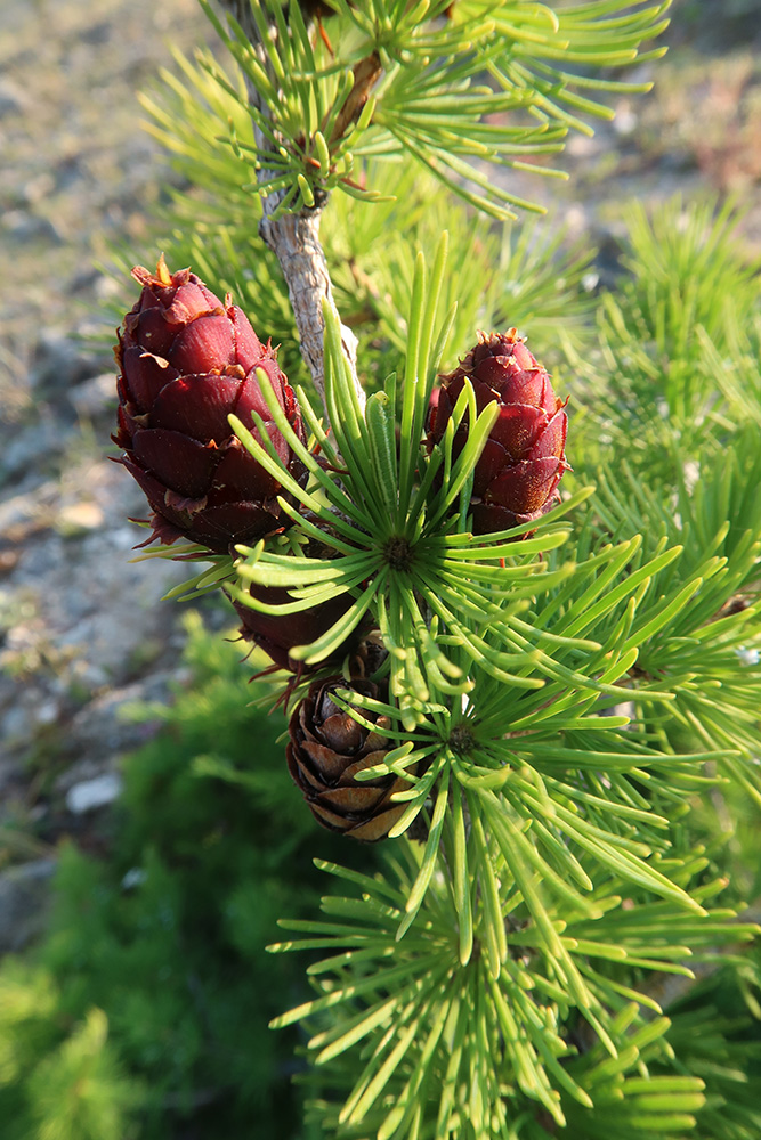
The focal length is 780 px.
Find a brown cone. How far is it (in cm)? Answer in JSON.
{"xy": [341, 760], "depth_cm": 7.7}
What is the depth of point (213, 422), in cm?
6.3
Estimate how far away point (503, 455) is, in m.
0.07
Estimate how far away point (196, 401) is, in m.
0.06
